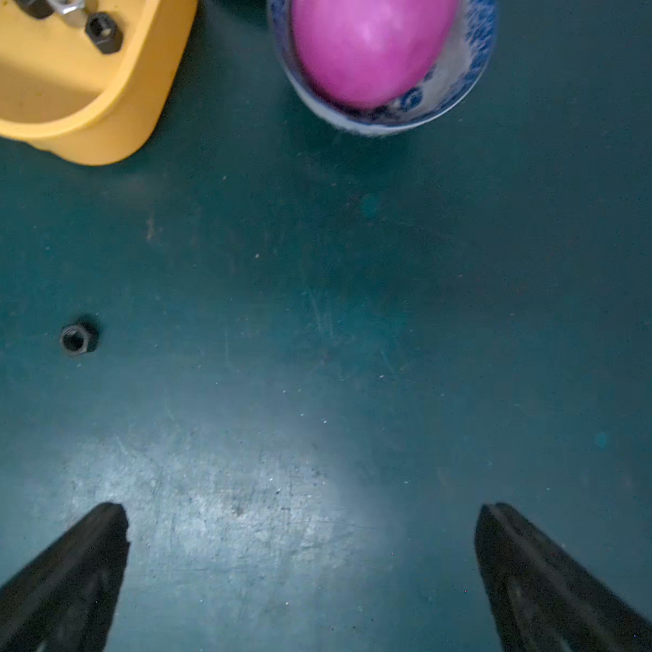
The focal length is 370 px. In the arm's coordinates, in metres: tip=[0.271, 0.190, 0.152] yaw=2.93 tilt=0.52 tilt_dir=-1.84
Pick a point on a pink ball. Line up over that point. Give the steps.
Pink ball: at (369, 46)
Where the gripper would land: (287, 419)
Error right in the picture: about 0.037 m
Error up in the picture: about 0.178 m
Picture right, in the arm's axes = (cos(yaw), sin(yaw)) = (cos(2.93), sin(2.93)) = (-0.978, 0.210)
Picture up, in the arm's axes = (-sin(yaw), cos(yaw)) = (-0.210, -0.978)
Move = error right * picture right + error up * picture up = 0.037 * (-0.978, 0.210) + 0.178 * (-0.210, -0.978) = (-0.074, -0.166) m
New position = tip + move = (0.271, 0.190) + (-0.074, -0.166) = (0.197, 0.024) m
Length of the move = sqrt((-0.074)^2 + (-0.166)^2) = 0.182 m
Lined up before moving (within 0.02 m)? 0.182 >= 0.02, so no
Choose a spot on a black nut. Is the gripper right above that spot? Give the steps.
Black nut: at (80, 336)
Where the gripper would land: (287, 419)
Error right in the picture: about -0.130 m
Error up in the picture: about 0.049 m
Picture right, in the arm's axes = (cos(yaw), sin(yaw)) = (cos(2.93), sin(2.93)) = (-0.978, 0.210)
Picture up, in the arm's axes = (-sin(yaw), cos(yaw)) = (-0.210, -0.978)
Move = error right * picture right + error up * picture up = -0.130 * (-0.978, 0.210) + 0.049 * (-0.210, -0.978) = (0.117, -0.075) m
New position = tip + move = (0.271, 0.190) + (0.117, -0.075) = (0.388, 0.115) m
Length of the move = sqrt(0.117^2 + (-0.075)^2) = 0.139 m
Lined up (within 0.02 m)? 0.139 >= 0.02, so no
